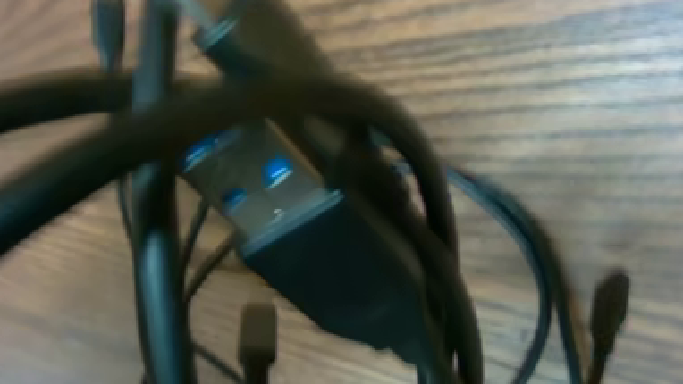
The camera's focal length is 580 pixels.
Question: What distance is pixel (x=40, y=270) from the camera at in millimetres?
Answer: 348 mm

Question: Which of pixel (x=667, y=199) or pixel (x=25, y=336) is the shorter distance from the camera?
Answer: pixel (x=667, y=199)

Question: Locate a blue-tongued USB plug with one point. Write "missing" for anything that's not in the picture.
Answer: (x=274, y=197)

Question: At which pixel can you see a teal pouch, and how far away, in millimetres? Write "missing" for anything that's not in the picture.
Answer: missing

